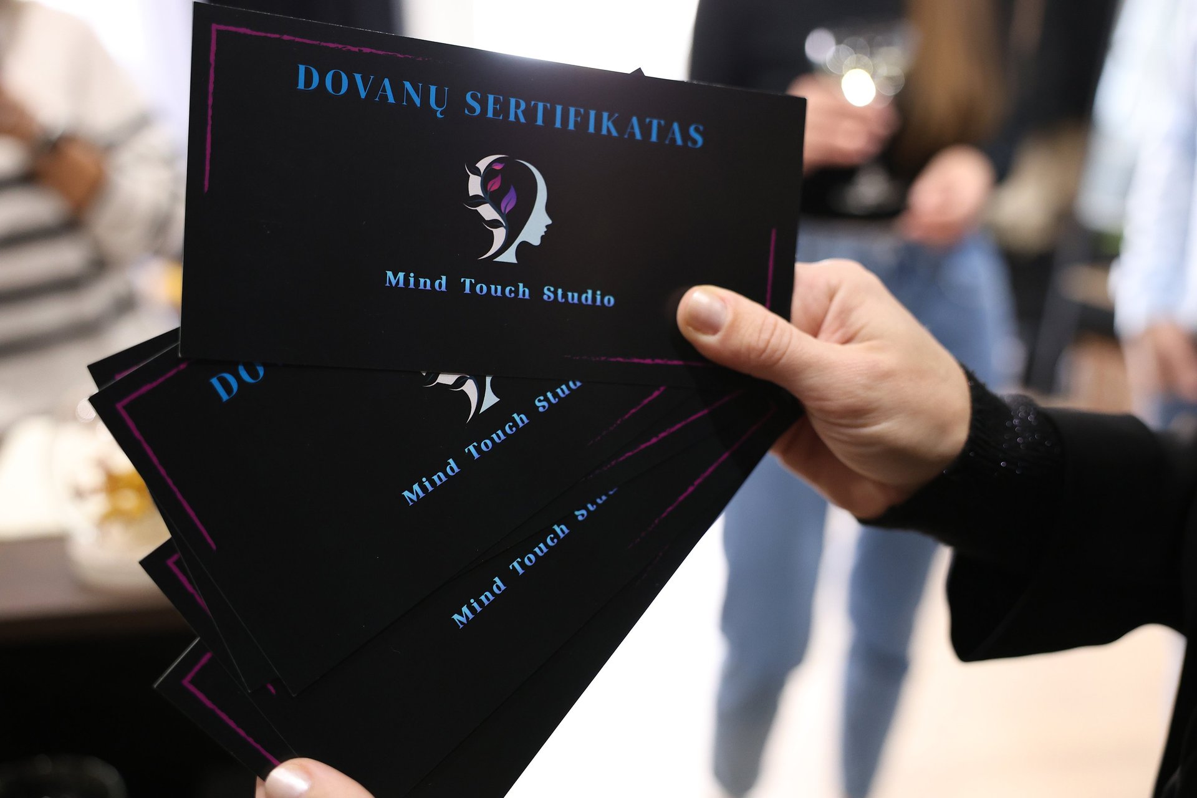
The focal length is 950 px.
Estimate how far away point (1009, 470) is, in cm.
36.2
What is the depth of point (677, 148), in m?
0.311
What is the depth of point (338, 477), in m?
0.287
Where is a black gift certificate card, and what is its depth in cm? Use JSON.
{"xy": [351, 481], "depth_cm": 28.8}
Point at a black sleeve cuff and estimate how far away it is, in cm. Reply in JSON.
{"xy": [991, 485], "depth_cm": 36.0}
